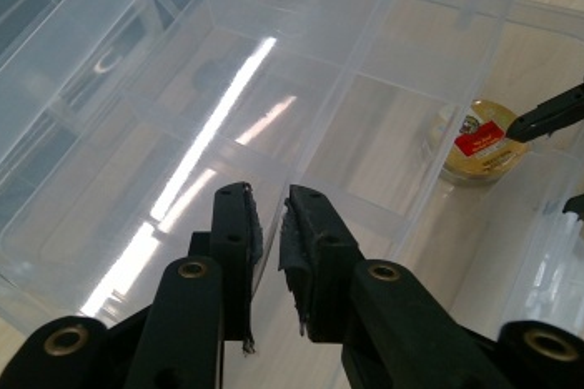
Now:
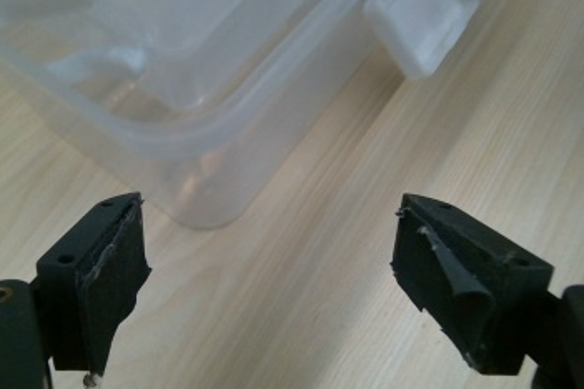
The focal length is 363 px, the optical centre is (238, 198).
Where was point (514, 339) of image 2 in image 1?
on the gripper
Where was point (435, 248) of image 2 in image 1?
on the gripper
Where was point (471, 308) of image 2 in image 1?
on the gripper
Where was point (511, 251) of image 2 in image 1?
on the gripper
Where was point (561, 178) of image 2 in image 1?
out of view
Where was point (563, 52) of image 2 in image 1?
out of view
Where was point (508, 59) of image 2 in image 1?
out of view
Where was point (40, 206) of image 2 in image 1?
out of view
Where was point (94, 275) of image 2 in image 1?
on the gripper
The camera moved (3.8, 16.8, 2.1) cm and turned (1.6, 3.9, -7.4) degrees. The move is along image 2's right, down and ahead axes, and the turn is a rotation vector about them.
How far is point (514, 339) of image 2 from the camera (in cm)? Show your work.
In image 1: it moves with the camera, so can't triangulate
Depth by eye: about 6.8 cm
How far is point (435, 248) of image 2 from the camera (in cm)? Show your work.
In image 1: it moves with the camera, so can't triangulate
Depth by eye: about 8.0 cm
